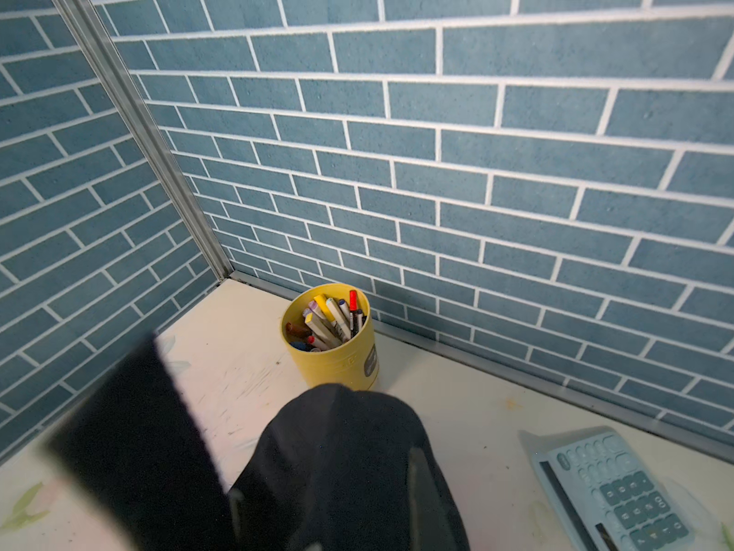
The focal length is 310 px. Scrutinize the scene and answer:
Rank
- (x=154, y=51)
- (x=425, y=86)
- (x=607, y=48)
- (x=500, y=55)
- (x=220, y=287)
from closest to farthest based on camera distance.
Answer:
(x=607, y=48) → (x=500, y=55) → (x=425, y=86) → (x=154, y=51) → (x=220, y=287)

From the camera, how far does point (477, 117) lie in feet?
1.028

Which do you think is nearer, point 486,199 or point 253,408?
point 486,199

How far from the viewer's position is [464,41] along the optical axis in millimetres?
283

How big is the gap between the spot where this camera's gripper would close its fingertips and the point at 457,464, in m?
0.373

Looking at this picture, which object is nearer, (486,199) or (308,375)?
(486,199)

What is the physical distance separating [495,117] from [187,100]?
1.607ft

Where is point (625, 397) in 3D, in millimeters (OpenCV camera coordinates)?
(380, 167, 411)

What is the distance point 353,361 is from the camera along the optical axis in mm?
396

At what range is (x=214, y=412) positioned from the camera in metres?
0.519

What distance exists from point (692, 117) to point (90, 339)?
91.1cm

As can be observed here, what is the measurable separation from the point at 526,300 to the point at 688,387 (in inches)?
8.73

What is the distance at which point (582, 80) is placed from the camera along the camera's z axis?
0.825ft

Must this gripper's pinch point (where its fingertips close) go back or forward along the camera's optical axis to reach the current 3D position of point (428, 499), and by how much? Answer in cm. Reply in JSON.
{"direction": "back", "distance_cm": 2.3}

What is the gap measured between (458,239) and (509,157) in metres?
0.120

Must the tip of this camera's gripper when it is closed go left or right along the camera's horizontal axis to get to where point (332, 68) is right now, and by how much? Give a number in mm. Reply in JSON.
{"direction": "left", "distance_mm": 48}

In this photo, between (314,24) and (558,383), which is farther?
(558,383)

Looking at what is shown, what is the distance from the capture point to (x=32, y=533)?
0.437 metres

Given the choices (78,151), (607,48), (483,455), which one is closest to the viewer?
(607,48)

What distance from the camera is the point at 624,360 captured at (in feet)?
1.238

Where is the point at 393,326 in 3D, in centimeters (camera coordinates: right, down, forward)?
(5.6, 9.4, 60.2)

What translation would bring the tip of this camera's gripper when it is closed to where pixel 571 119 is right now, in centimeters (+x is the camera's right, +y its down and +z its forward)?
(17.9, -18.7, 17.8)

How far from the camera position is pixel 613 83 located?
0.242 meters

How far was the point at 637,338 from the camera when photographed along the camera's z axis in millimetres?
351

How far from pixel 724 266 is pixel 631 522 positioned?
0.273m

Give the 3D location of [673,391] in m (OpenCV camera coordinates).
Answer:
(0.406, 0.144, 0.364)

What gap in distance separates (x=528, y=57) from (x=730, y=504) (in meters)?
0.521
